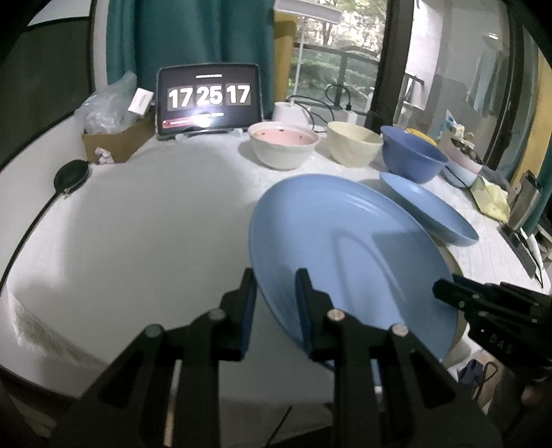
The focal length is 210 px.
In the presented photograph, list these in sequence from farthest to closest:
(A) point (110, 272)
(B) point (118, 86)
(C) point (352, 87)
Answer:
(C) point (352, 87), (B) point (118, 86), (A) point (110, 272)

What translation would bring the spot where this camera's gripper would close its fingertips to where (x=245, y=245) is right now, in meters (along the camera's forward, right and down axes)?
(0.090, -0.030, -0.010)

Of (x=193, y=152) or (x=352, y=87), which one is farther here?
(x=352, y=87)

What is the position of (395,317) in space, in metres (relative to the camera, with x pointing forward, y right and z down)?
(0.133, 0.094, 0.074)

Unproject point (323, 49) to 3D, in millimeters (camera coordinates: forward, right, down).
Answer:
(484, 154, -542)

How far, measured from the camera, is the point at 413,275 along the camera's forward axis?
0.533 ft

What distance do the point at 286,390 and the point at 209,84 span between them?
1.777 ft

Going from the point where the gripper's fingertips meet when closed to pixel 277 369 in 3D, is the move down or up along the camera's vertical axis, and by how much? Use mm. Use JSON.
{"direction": "down", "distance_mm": 77}

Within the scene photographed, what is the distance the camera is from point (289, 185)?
0.581ft

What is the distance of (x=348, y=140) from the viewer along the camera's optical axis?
338mm

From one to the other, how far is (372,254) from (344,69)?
0.65 m

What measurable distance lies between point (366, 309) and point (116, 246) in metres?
0.26

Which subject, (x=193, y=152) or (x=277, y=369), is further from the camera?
(x=193, y=152)

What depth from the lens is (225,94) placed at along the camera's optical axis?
0.41m

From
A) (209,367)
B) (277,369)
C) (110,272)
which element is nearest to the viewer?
(209,367)

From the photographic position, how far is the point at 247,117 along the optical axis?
446 mm

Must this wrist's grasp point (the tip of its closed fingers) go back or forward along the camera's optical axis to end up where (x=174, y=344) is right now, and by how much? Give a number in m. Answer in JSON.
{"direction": "back", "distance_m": 0.068}

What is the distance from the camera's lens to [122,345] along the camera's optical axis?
4.81 inches

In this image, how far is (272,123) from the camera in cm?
37.6

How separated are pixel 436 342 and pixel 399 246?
4.09 inches

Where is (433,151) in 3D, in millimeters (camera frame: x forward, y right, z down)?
(362, 364, -162)

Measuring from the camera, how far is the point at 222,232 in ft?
0.76

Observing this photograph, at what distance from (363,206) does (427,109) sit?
241.5 cm

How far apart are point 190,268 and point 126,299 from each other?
0.244ft

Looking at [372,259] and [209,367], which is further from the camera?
[372,259]

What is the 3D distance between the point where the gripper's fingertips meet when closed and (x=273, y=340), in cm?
6.3

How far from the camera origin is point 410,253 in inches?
7.01
